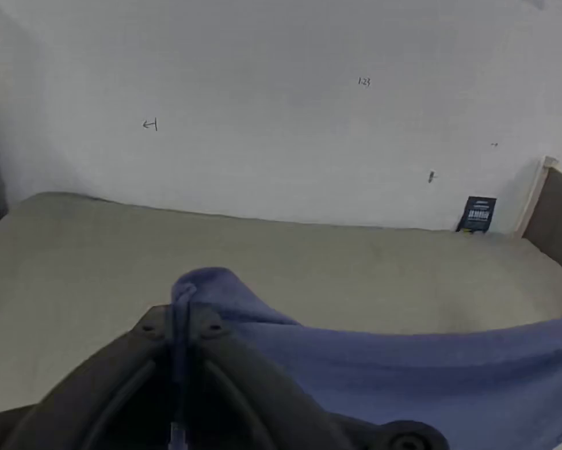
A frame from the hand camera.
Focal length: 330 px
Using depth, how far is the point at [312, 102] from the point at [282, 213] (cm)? 37.8
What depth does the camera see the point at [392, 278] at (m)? 0.891
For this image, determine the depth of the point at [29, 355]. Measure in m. 0.455
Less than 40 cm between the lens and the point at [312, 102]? no
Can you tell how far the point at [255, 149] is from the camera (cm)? 97.9
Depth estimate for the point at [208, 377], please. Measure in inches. 3.3
